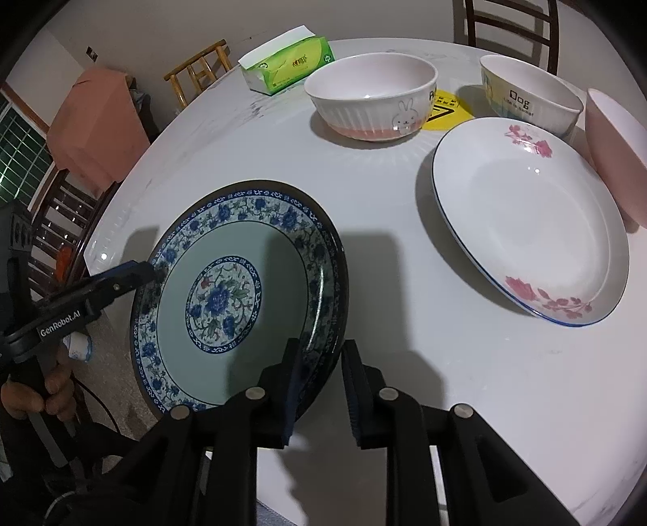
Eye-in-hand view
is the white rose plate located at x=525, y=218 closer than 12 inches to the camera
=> yes
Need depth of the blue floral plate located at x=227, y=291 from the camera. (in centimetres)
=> 17.2 centimetres
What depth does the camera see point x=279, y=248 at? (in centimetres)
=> 16.7 centimetres
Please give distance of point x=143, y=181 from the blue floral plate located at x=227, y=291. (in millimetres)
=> 378 millimetres
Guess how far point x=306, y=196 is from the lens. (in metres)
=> 0.156 metres
